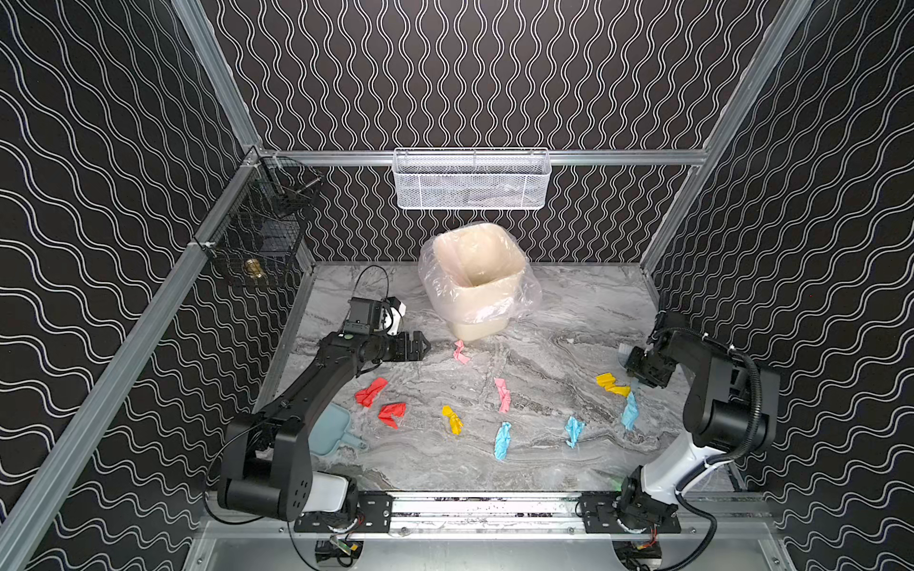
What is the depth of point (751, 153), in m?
0.819
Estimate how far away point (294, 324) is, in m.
1.114
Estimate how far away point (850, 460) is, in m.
0.592
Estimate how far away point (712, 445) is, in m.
0.517
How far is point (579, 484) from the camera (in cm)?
80.0
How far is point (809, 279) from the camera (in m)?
0.668
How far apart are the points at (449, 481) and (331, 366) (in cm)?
42.5
